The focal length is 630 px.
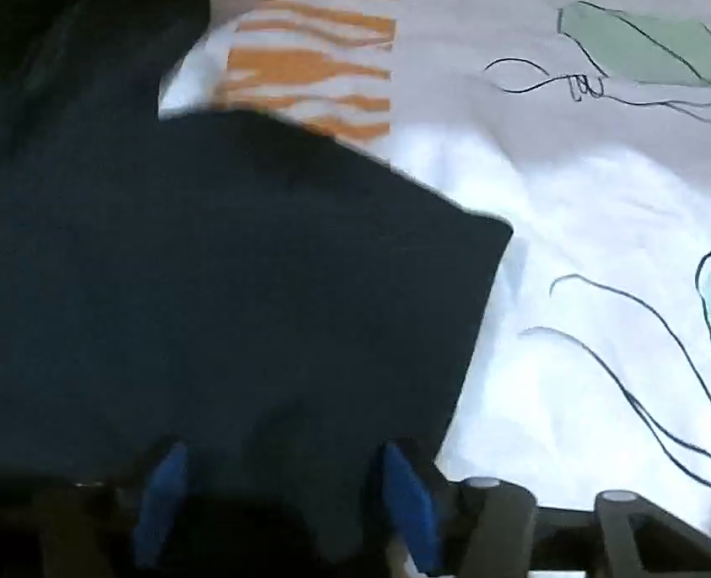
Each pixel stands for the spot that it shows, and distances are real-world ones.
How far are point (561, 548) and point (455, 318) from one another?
0.091m

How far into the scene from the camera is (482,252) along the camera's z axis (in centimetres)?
19.9

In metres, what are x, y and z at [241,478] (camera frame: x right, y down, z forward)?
(-0.025, 0.042, 0.132)

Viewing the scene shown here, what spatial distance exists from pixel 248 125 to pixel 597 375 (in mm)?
160

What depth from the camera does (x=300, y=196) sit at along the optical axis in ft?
0.657

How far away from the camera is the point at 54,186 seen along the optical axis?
0.724 feet

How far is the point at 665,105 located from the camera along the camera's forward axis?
0.991ft

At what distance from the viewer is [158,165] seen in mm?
225

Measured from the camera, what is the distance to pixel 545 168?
256 millimetres

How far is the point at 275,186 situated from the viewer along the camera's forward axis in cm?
21.2

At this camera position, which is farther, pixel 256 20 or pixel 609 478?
pixel 256 20

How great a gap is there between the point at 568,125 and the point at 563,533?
240mm

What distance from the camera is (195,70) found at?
1.090ft

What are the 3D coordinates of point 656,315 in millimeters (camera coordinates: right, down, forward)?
(99, 8, 190)

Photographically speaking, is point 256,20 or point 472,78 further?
point 256,20

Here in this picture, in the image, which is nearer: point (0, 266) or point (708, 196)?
point (0, 266)

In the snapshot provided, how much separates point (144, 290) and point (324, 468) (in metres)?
0.079

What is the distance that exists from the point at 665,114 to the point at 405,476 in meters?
0.270

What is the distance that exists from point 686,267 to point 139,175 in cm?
20.3

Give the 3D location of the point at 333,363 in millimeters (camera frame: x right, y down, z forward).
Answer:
(-5, 18, 154)

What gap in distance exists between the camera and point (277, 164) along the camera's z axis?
0.229 meters

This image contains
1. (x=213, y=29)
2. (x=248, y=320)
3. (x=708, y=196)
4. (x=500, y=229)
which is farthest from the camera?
(x=213, y=29)

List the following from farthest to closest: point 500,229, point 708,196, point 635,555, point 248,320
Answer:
point 708,196 > point 500,229 > point 248,320 > point 635,555
